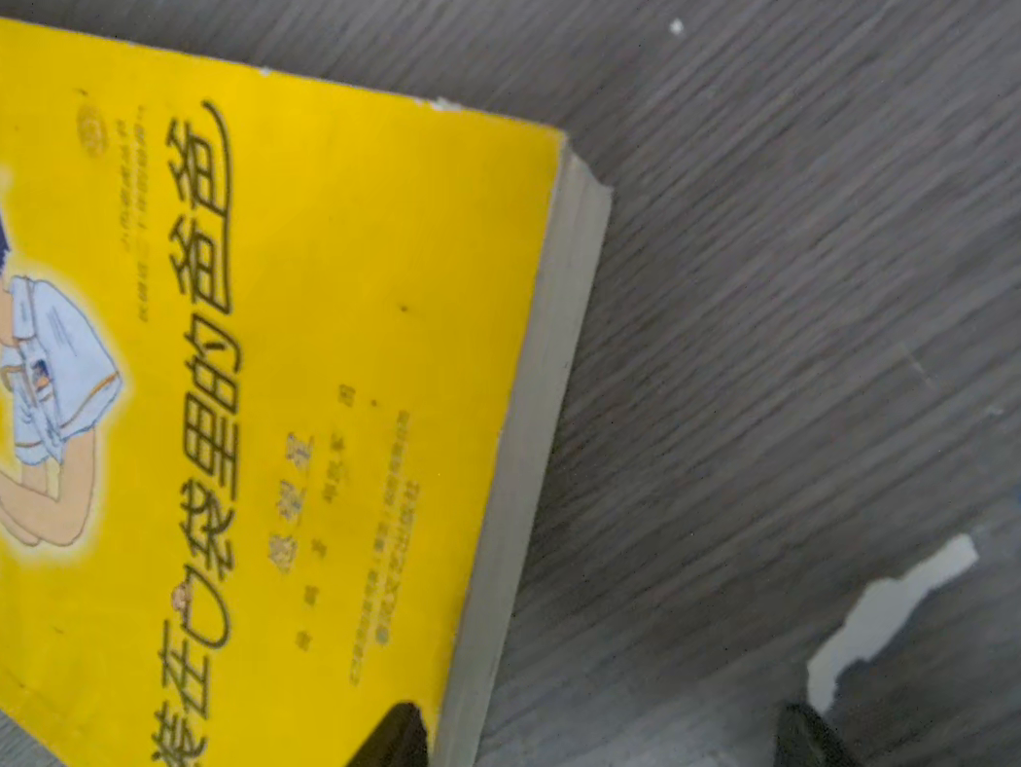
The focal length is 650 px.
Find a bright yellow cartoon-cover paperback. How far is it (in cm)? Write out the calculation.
Position in the image: (167, 289)
Edges: (45, 743), (184, 56)
Size in the image = sqrt((184 - 45)^2 + (743 - 56)^2) = 701 px
Physical size: about 14.4 cm
Depth = focal length * physical size / size in the image = 650 * 14.4 / 701 = 13.4 cm
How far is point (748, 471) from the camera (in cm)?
10.5
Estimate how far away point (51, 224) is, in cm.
13.9
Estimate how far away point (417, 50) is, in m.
0.127
